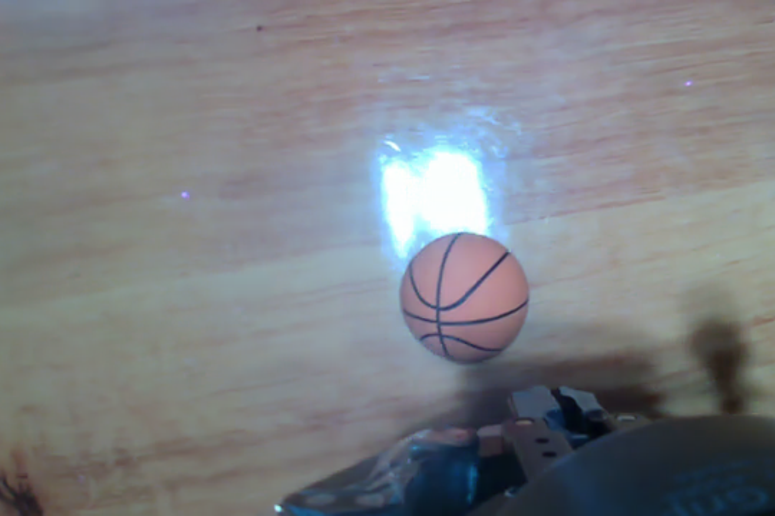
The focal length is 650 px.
object width the basketball - 5.7 centimetres.
the basketball depth estimate - 27.8 centimetres.
